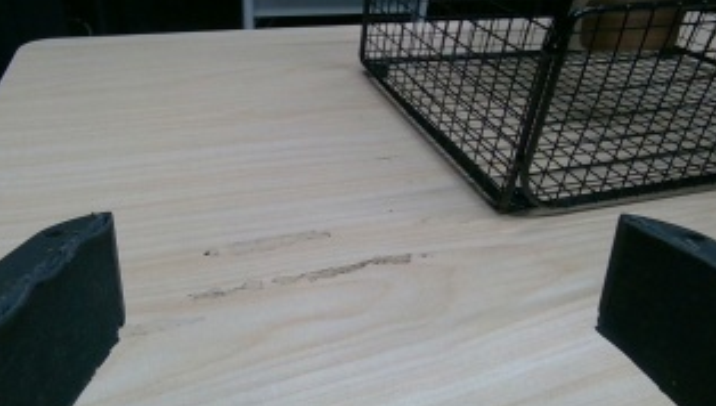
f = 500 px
1. Is pixel [603, 106] nearer than 6 inches to the camera or not?
Nope
2. Is pixel [133, 42] nearer than 9 inches to the camera or not?
Nope
3. Is pixel [318, 331] nearer than 4 inches to the camera or not?
Nope
